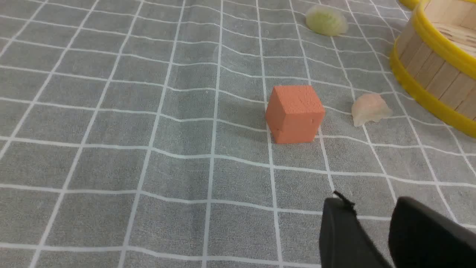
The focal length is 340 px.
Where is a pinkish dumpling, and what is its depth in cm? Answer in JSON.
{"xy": [369, 109], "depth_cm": 32.4}
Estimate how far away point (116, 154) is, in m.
0.246
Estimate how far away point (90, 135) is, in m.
0.254
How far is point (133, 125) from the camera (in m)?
0.268
